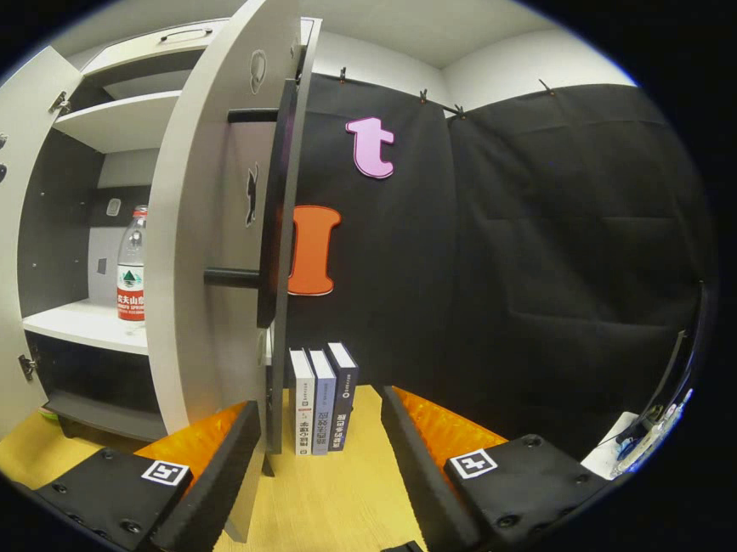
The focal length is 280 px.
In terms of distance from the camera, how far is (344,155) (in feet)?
2.910

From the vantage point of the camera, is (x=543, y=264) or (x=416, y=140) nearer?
(x=543, y=264)

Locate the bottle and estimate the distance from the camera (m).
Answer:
[132,268], 0.278 m

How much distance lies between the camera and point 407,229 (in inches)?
39.47

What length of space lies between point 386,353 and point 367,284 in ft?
1.031

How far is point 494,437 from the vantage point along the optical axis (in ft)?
0.270

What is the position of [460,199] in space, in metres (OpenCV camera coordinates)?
(0.418, -0.374, 1.111)

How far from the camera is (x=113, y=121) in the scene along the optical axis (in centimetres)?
25.9

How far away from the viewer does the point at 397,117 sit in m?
0.995

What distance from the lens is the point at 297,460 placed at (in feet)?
1.518

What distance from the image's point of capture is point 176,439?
2.83 inches

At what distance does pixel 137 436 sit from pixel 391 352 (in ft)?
2.922

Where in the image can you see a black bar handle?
(238, 277)

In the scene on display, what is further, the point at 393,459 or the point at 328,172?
the point at 328,172

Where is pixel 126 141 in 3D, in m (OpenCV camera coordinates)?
(-0.549, -0.389, 0.372)

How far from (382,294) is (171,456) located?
0.919 m

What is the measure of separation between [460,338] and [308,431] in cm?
78.4

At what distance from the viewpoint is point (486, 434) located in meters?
0.086

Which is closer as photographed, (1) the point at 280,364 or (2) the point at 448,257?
(1) the point at 280,364

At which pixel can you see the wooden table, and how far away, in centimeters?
(353, 481), 41.8 centimeters
